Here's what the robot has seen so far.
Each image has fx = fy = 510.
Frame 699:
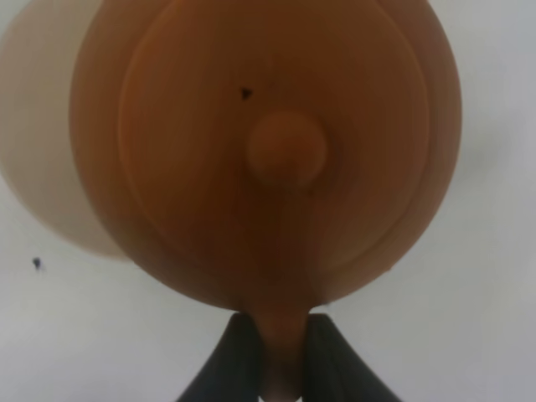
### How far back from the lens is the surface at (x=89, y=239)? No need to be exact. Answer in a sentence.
The range from the camera to the surface at (x=89, y=239) is 19 cm.

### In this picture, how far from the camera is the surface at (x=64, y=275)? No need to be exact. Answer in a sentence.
The depth of the surface at (x=64, y=275) is 19 cm.

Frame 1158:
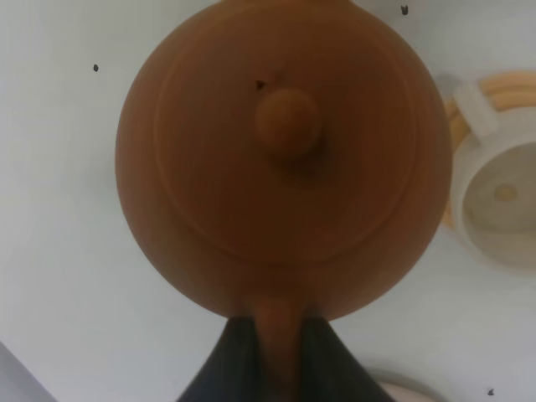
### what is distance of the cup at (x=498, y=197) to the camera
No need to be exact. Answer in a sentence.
The range from the camera to the cup at (x=498, y=197) is 20 cm.

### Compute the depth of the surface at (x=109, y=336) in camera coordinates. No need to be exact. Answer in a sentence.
Looking through the camera, the surface at (x=109, y=336) is about 29 cm away.

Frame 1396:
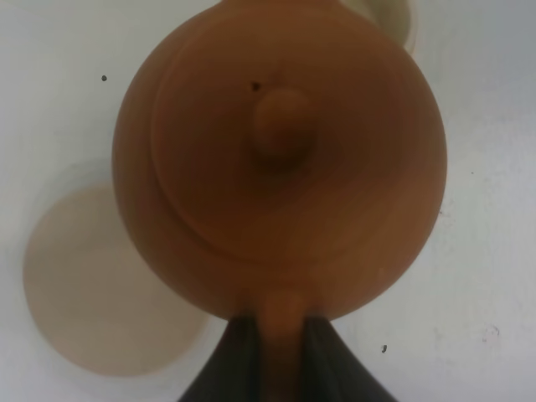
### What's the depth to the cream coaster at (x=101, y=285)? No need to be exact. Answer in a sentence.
From the look of it, the cream coaster at (x=101, y=285) is 28 cm from the camera.

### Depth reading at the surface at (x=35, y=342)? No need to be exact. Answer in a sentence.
Relative to the camera, the surface at (x=35, y=342) sits at a depth of 29 cm.

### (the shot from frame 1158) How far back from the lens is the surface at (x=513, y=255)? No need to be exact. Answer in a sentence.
The surface at (x=513, y=255) appears at a camera distance of 19 cm.

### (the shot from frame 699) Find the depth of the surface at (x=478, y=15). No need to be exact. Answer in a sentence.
The camera sees the surface at (x=478, y=15) at a depth of 21 cm.

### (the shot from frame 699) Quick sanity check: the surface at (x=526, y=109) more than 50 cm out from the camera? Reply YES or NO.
NO

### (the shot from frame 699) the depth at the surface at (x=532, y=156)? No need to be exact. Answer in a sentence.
Looking through the camera, the surface at (x=532, y=156) is about 22 cm away.

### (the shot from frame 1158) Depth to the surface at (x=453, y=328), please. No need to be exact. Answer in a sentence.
The surface at (x=453, y=328) lies at roughly 24 cm from the camera.

